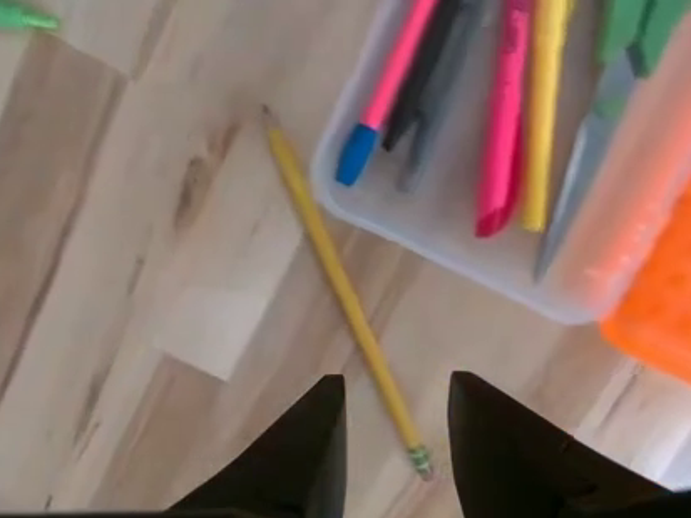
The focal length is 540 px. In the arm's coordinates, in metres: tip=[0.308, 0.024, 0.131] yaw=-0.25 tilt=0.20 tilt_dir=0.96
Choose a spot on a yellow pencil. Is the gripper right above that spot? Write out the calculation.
Yellow pencil: at (348, 299)
Spot straight below the gripper: (346, 291)
Error right in the picture ≈ 0.001 m
Error up in the picture ≈ -0.005 m
Picture right, in the arm's axes = (cos(yaw), sin(yaw)) = (cos(-0.25), sin(-0.25)) = (0.969, -0.247)
Picture up, in the arm's axes = (-sin(yaw), cos(yaw)) = (0.247, 0.969)
Move = error right · picture right + error up · picture up = 0.001 · (0.969, -0.247) + (-0.005) · (0.247, 0.969) = (0.000, -0.005) m
Target = tip + move = (0.308, 0.024) + (0.000, -0.005) = (0.308, 0.019) m
Distance to move = √(0.000² + (-0.005)²) = 0.005 m
Lined up (within 0.02 m)? 0.005 < 0.02, so yes
